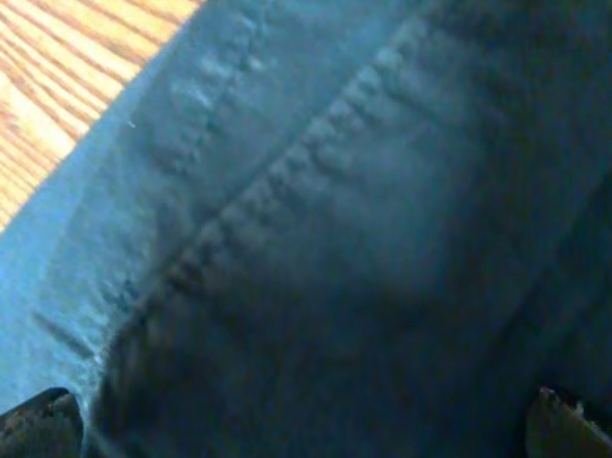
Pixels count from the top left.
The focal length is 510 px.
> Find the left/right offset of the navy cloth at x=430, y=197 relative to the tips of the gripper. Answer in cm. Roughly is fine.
3 to the right
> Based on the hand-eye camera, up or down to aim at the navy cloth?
up
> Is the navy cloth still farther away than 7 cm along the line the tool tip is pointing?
No
